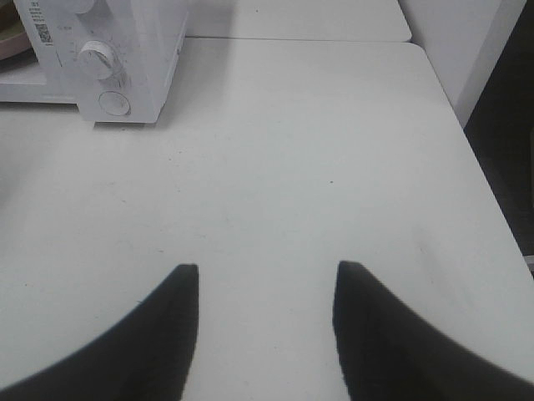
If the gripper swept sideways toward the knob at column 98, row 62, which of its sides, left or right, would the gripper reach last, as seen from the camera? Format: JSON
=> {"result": "left"}
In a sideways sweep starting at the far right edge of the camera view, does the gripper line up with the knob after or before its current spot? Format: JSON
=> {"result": "after"}
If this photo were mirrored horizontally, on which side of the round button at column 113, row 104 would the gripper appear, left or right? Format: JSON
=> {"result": "left"}
